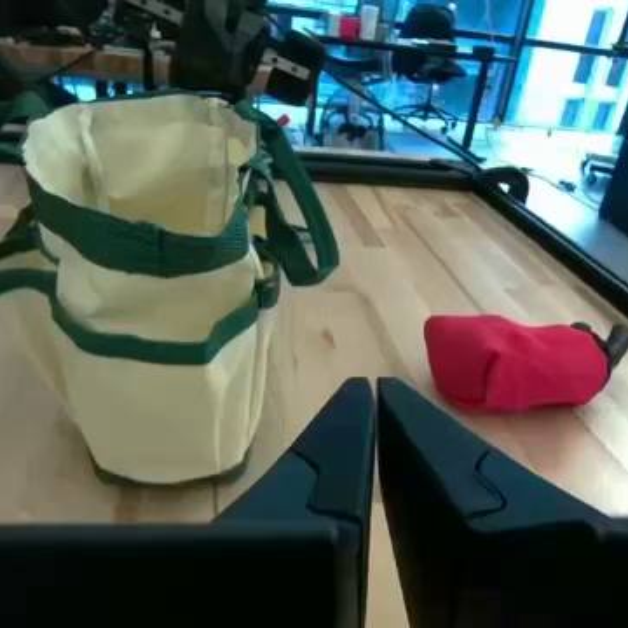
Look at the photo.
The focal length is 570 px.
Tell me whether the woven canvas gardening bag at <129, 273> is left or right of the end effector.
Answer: I'd say left.
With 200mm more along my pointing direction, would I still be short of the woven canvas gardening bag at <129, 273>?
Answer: nope
